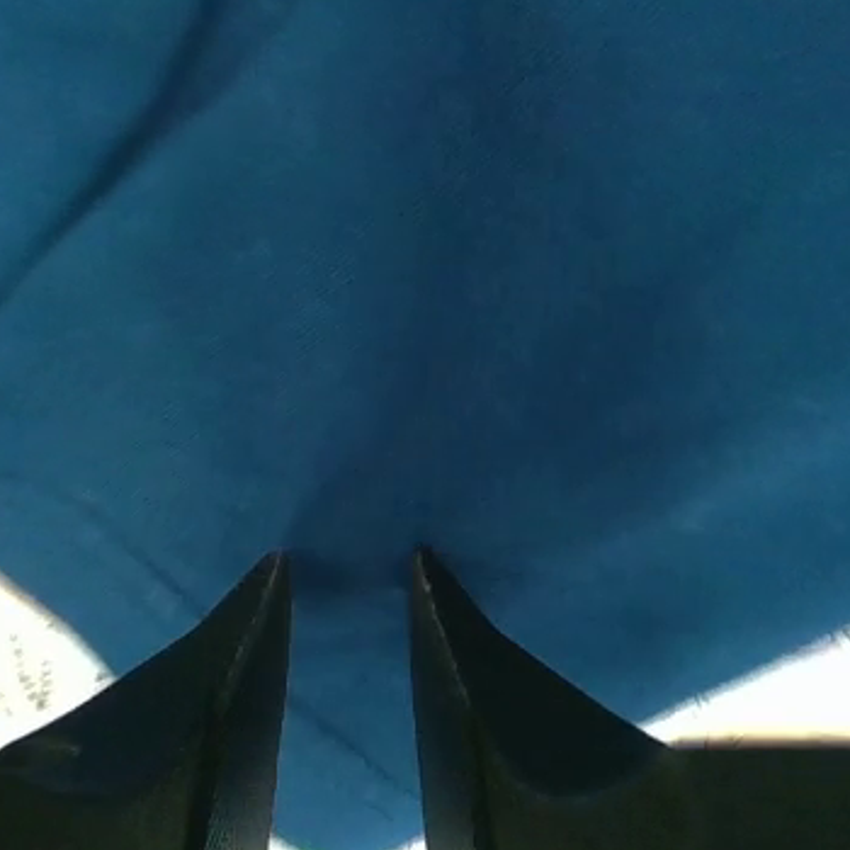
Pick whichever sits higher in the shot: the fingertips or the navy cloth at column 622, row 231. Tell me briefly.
In the shot, the navy cloth at column 622, row 231 appears higher than the fingertips.

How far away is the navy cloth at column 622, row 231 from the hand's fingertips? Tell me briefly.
Looks like 66 millimetres.

